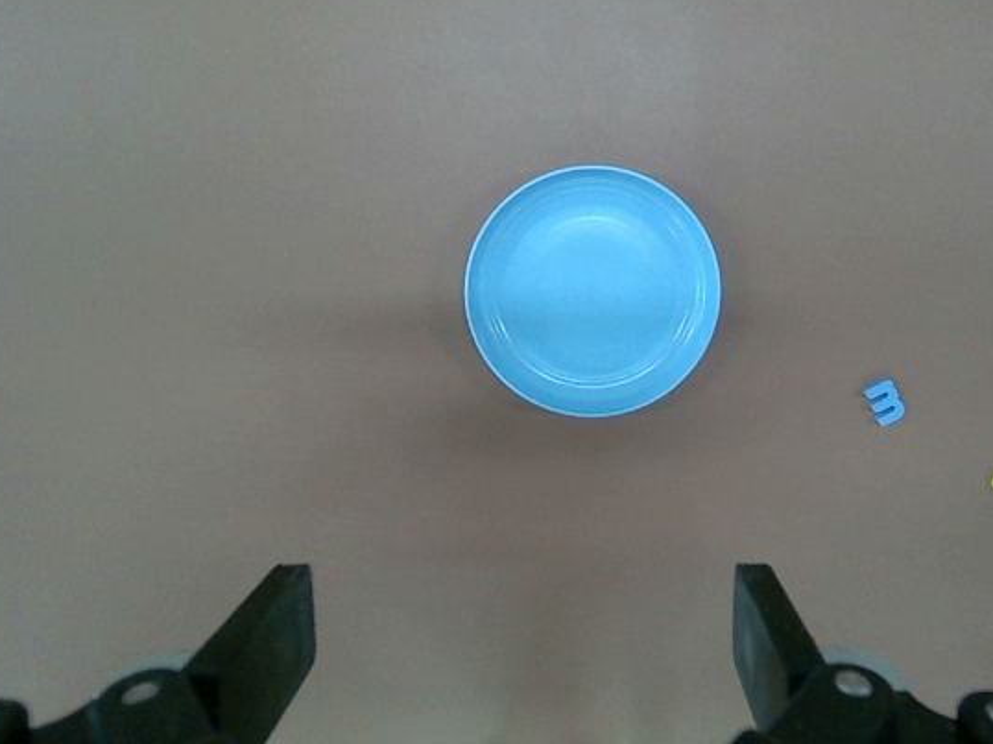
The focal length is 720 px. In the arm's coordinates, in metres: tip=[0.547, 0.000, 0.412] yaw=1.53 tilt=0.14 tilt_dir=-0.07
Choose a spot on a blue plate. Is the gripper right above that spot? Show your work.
Blue plate: pixel (591, 268)
Where the gripper would land: (559, 267)
Offset right in the image ≈ 0.025 m
Offset up in the image ≈ -0.001 m
Image right, in the arm's axes = (cos(yaw), sin(yaw)) = (cos(1.53), sin(1.53)) = (0.041, 0.999)
Image up, in the arm's axes = (-sin(yaw), cos(yaw)) = (-0.999, 0.041)
Move = offset right * image right + offset up * image up = 0.025 * (0.041, 0.999) + (-0.001) * (-0.999, 0.041) = (0.002, 0.025) m
Target = tip + move = (0.547, 0.000) + (0.002, 0.025) = (0.549, 0.025) m
Distance to move = sqrt(0.002^2 + 0.025^2) = 0.025 m
Lined up (within 0.02 m)? 0.025 >= 0.02, so no
